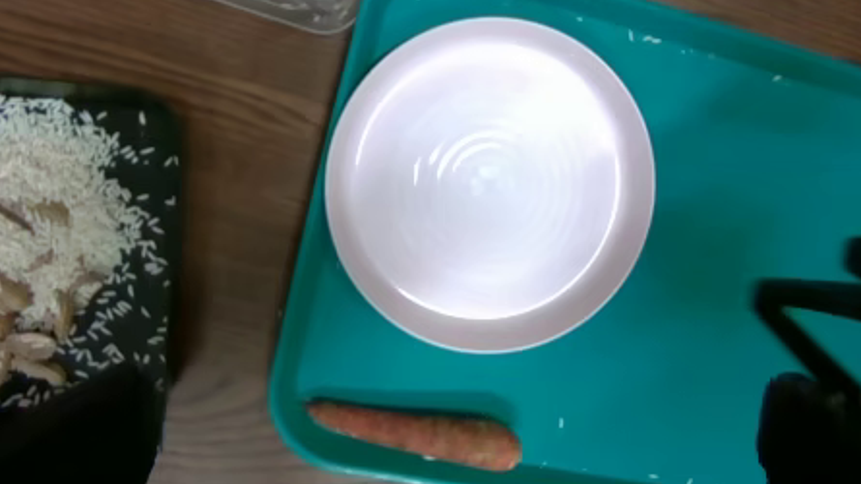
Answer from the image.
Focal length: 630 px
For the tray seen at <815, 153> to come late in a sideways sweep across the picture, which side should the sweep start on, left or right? Left
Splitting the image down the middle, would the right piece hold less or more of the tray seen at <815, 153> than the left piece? More
